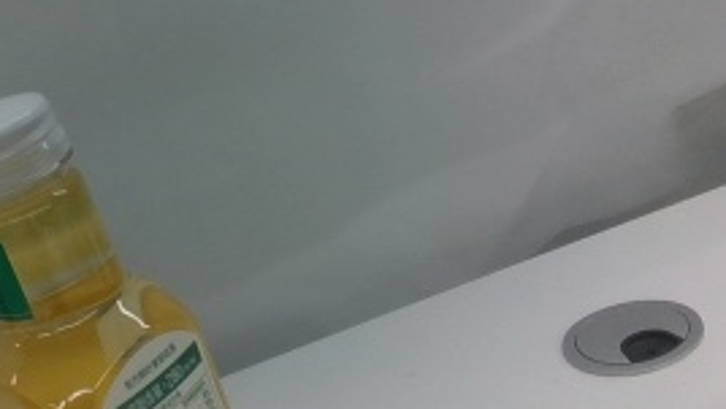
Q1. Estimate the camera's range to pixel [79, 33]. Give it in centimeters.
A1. 55.1 centimeters

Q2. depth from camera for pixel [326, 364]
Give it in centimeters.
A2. 58.4 centimeters

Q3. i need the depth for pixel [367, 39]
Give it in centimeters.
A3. 60.5 centimeters

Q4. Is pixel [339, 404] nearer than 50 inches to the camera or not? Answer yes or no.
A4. yes

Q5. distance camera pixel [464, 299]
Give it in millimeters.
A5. 605 millimeters

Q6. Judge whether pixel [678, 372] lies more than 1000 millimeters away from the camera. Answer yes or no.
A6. no

